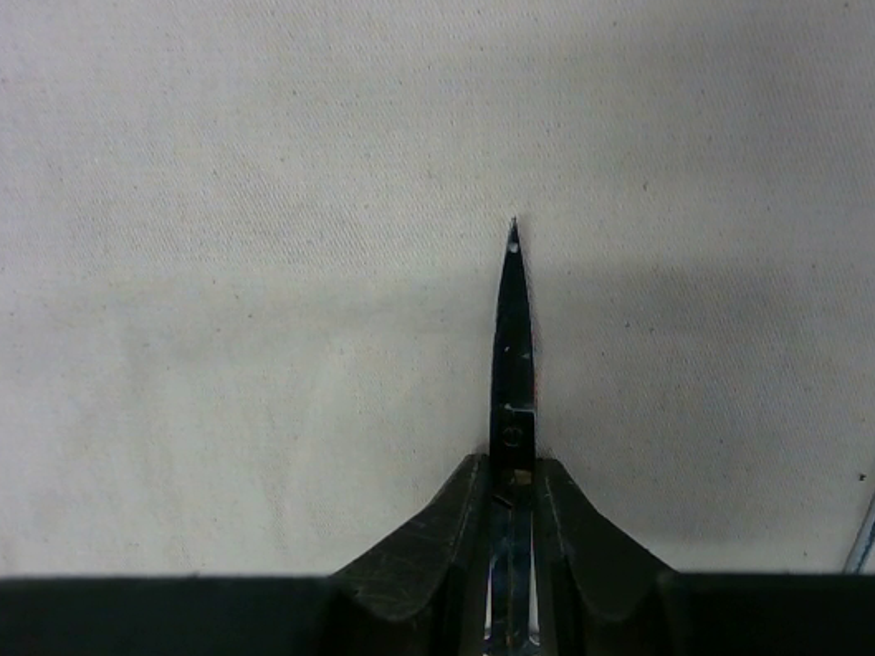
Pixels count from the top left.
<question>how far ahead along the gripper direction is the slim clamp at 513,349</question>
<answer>0.9 cm in the pointing direction.</answer>
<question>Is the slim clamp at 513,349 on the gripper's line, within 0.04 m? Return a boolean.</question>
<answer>true</answer>
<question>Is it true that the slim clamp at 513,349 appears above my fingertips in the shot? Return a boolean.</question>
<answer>True.</answer>
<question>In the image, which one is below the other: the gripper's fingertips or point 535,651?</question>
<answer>In the image, point 535,651 is below the gripper's fingertips.</answer>
